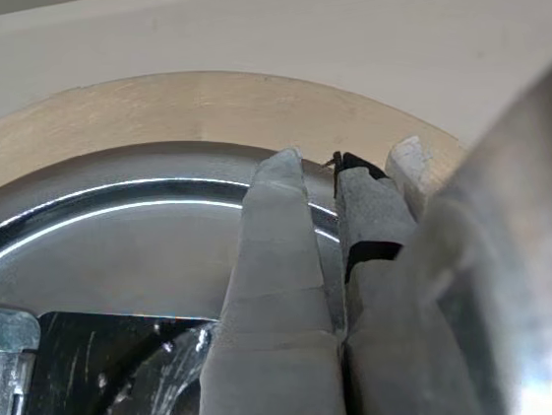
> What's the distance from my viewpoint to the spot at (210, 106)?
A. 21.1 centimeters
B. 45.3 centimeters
A
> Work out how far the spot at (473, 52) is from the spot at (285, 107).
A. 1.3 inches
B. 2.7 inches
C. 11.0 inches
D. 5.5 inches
B
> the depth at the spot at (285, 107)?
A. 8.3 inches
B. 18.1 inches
A
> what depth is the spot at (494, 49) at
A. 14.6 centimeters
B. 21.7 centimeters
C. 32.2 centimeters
B
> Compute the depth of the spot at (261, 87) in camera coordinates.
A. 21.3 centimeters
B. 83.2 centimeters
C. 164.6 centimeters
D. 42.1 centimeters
A
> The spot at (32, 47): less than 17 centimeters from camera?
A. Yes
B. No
B
